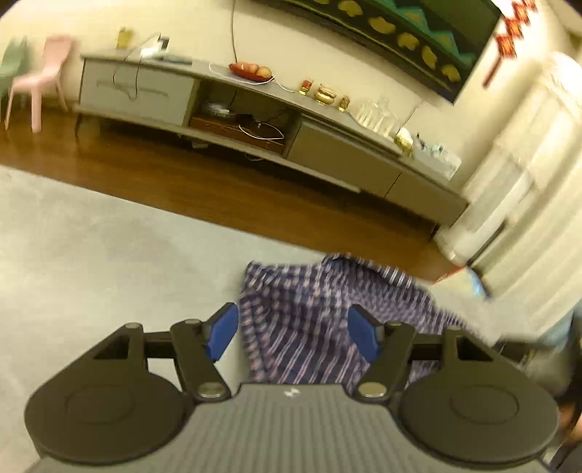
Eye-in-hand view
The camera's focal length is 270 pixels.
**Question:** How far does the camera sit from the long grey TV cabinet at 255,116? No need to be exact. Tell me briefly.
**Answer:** Looks like 123 cm.

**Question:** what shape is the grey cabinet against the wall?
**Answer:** long and rectangular

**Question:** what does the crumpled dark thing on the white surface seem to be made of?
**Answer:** fabric

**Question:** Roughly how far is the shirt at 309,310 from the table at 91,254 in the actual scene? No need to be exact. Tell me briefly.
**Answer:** Estimated: 22 cm.

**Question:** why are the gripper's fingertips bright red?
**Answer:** they aren't red, the fingertips are blue.

